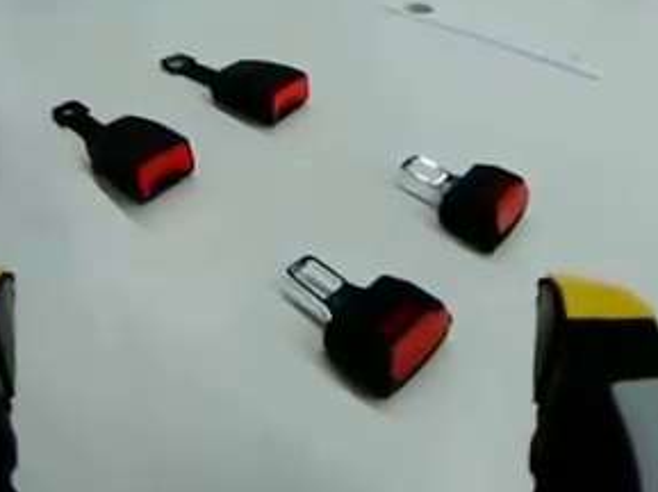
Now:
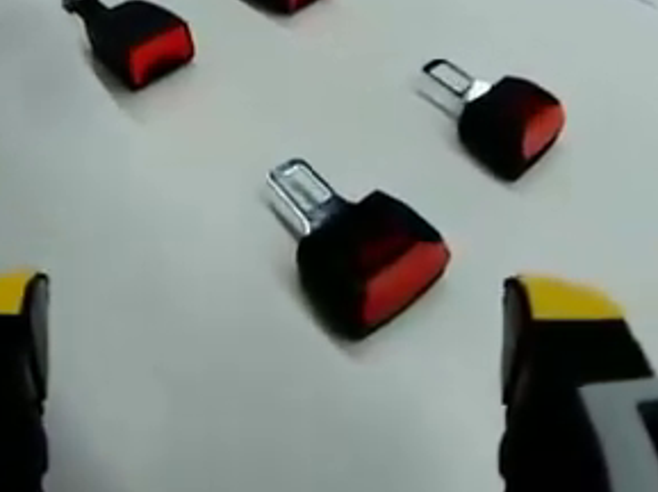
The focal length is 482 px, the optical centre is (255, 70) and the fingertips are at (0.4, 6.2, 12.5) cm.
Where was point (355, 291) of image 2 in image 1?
[383, 354]
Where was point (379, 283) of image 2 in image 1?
[400, 347]
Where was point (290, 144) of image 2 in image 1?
[295, 242]
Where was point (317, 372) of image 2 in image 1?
[354, 429]
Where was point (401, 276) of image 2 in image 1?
[416, 341]
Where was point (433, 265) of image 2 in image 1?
[439, 329]
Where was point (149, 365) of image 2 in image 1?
[201, 444]
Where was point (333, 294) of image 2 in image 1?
[359, 364]
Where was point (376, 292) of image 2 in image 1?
[399, 355]
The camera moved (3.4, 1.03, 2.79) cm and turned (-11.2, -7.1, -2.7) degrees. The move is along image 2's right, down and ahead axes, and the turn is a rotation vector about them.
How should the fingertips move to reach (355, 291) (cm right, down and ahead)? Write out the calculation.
Same point in image 1: (383, 354)
Lens distortion: too large to triangulate
Estimated depth ≈ 15.5 cm
Right of the camera ≈ 3.5 cm
Down from the camera ≈ 7.8 cm
Offset = (right, down, depth) - fingertips = (3.5, 7.8, 15.5) - (0.4, 6.2, 12.5) = (3.1, 1.6, 3.0) cm
Would closing now pinch that exact spot? no
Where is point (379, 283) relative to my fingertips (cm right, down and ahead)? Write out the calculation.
Same point in image 1: (400, 347)
Lens distortion: too large to triangulate
Estimated depth ≈ 15.4 cm
Right of the camera ≈ 4.3 cm
Down from the camera ≈ 7.5 cm
Offset = (right, down, depth) - fingertips = (4.3, 7.5, 15.4) - (0.4, 6.2, 12.5) = (3.9, 1.3, 2.9) cm
Would closing now pinch that exact spot? no
